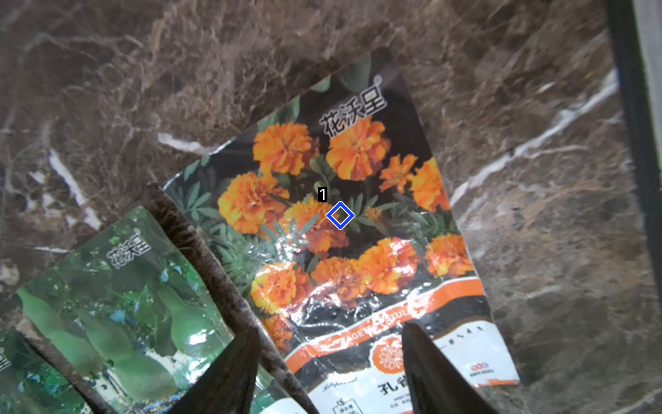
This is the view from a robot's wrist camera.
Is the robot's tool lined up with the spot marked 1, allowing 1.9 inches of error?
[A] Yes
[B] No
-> [A] Yes
